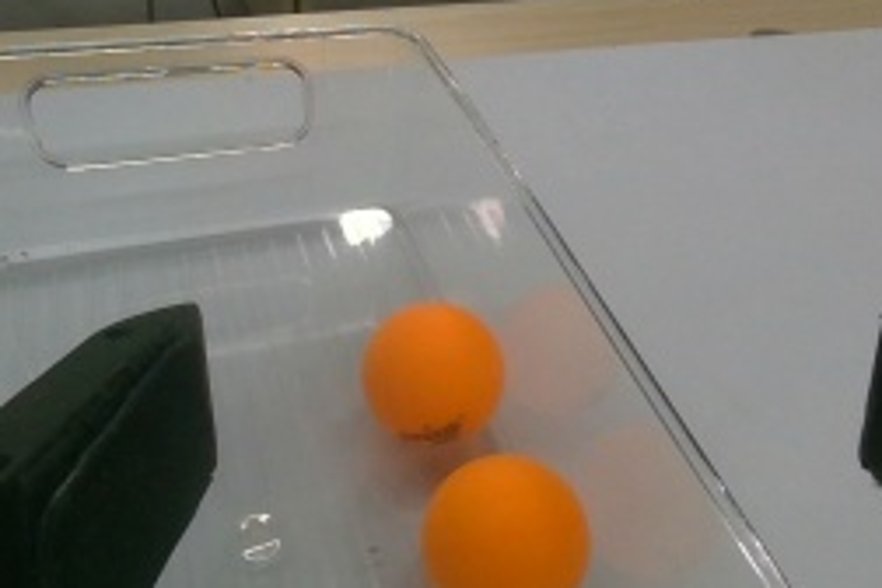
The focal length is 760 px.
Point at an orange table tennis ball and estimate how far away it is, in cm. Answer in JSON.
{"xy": [505, 530], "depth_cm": 17.2}
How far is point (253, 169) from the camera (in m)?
0.310
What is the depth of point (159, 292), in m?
0.259
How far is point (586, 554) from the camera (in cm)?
17.8
